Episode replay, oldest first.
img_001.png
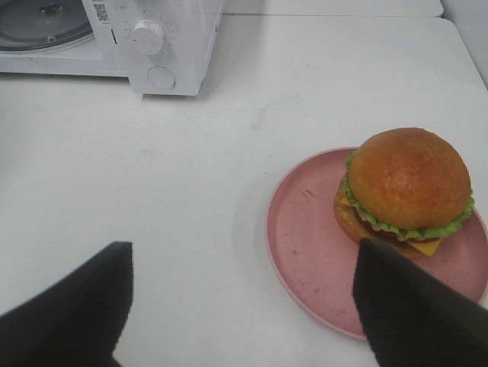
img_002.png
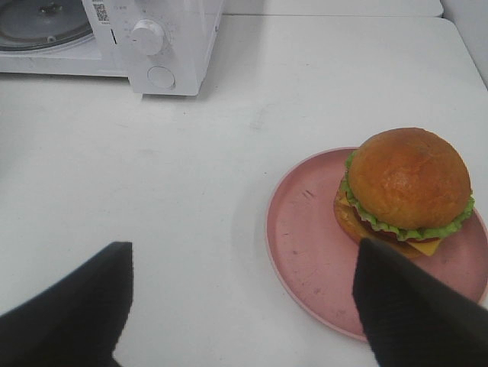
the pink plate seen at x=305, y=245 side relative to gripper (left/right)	right
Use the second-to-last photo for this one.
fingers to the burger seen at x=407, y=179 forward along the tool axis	18.8 centimeters
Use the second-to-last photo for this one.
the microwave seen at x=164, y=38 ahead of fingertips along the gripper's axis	37.4 centimeters
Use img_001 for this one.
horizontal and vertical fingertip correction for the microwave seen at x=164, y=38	8.6 centimeters left, 5.5 centimeters up
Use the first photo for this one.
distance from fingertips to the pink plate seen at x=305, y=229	29.0 centimeters
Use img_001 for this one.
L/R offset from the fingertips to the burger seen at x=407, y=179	13.9 centimeters right
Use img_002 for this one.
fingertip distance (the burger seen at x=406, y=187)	23.8 centimeters
